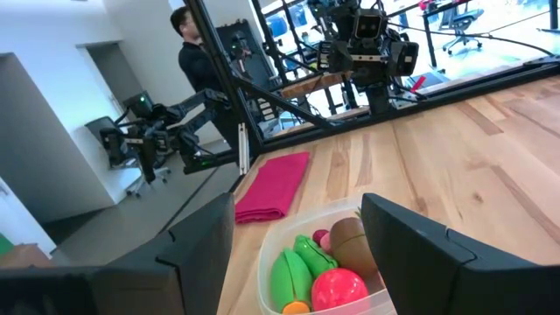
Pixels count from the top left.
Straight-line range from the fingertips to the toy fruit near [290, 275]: 23.3 cm.
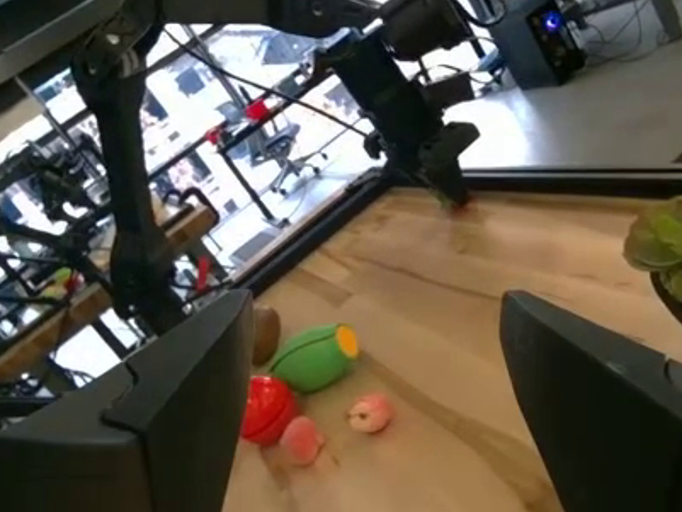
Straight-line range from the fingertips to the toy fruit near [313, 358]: 36.4 cm.
